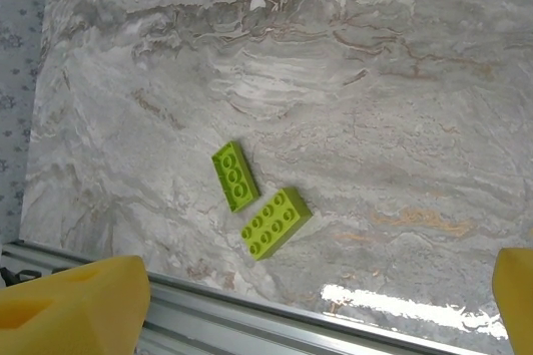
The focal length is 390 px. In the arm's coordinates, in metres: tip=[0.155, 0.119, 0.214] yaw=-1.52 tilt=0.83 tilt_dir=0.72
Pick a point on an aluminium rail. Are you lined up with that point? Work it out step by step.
Aluminium rail: at (194, 308)
Where the gripper would land, going straight down: (491, 219)
Gap right in the image ≈ -0.300 m
Gap up in the image ≈ -0.098 m
Image right, in the arm's axes = (cos(yaw), sin(yaw)) = (cos(-1.52), sin(-1.52)) = (0.051, -0.999)
Image up, in the arm's axes = (-sin(yaw), cos(yaw)) = (0.999, 0.051)
Move = gap right × image right + gap up × image up = -0.300 × (0.051, -0.999) + (-0.098) × (0.999, 0.051) = (-0.113, 0.295) m
New position = tip + move = (0.155, 0.119) + (-0.113, 0.295) = (0.042, 0.414) m
Length of the move = √((-0.113)² + 0.295²) = 0.316 m
Lined up (within 0.02 m)? 0.316 ≥ 0.02, so no
